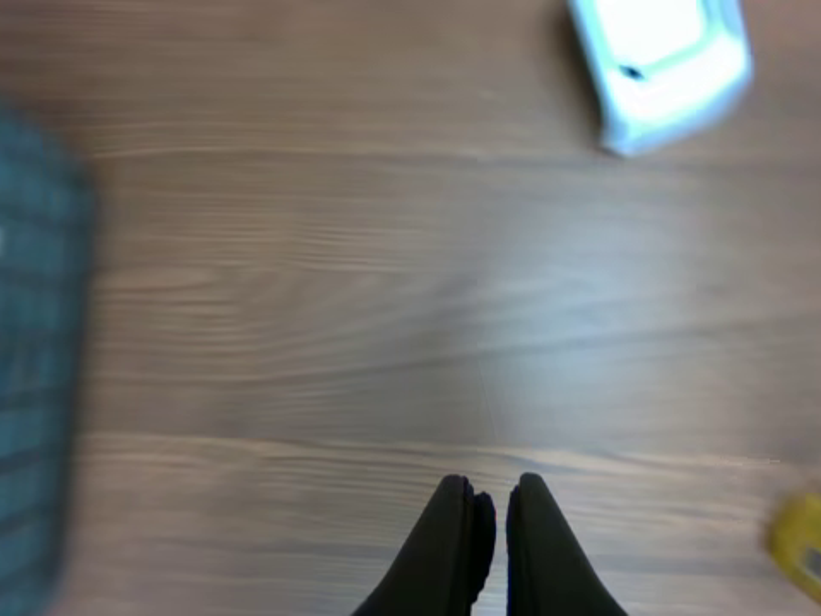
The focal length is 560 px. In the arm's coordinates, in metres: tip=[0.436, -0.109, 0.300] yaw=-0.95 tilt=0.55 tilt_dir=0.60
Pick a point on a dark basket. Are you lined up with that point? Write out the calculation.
Dark basket: at (11, 197)
Going straight down, the gripper lands at: (472, 395)
Gap right in the image: about -0.273 m
Gap up in the image: about 0.117 m
Image right, in the arm's axes = (cos(yaw), sin(yaw)) = (cos(-0.95), sin(-0.95)) = (0.582, -0.813)
Image up, in the arm's axes = (-sin(yaw), cos(yaw)) = (0.813, 0.582)
Move = gap right * image right + gap up * image up = -0.273 * (0.582, -0.813) + 0.117 * (0.813, 0.582) = (-0.064, 0.290) m
Target = tip + move = (0.436, -0.109) + (-0.064, 0.290) = (0.372, 0.181) m
Distance to move = sqrt((-0.064)^2 + 0.290^2) = 0.297 m
Lined up (within 0.02 m)? 0.297 >= 0.02, so no
